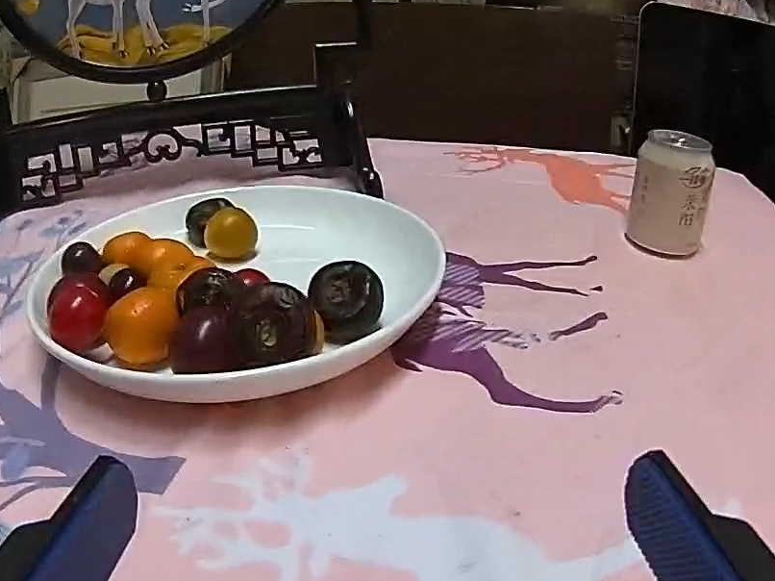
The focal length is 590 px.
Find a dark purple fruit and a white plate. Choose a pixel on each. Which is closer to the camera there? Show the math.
Dark purple fruit: at (273, 316), depth ≈ 25.4 cm
White plate: at (310, 230), depth ≈ 43.5 cm
Comparison: 25.4 < 43.5
Answer: dark purple fruit
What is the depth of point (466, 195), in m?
0.526
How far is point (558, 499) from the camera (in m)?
0.229
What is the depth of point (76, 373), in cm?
29.7
